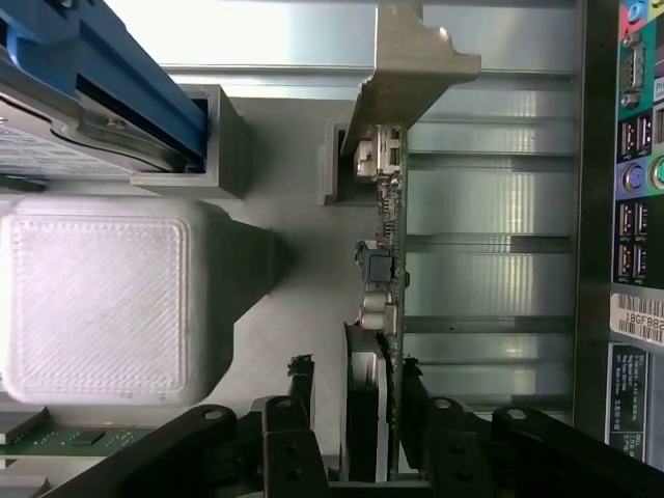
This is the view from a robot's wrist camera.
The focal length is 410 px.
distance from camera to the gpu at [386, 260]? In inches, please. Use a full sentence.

The gpu at [386, 260] lies at roughly 4.8 inches from the camera.

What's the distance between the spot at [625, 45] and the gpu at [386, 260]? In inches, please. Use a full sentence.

The Euclidean distance from the spot at [625, 45] to the gpu at [386, 260] measures 6.0 inches.

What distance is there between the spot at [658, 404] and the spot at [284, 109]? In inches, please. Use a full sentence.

The vector from the spot at [658, 404] to the spot at [284, 109] has a length of 8.5 inches.

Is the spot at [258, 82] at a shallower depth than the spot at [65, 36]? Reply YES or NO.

NO

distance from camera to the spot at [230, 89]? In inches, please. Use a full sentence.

The spot at [230, 89] is at a depth of 7.7 inches.

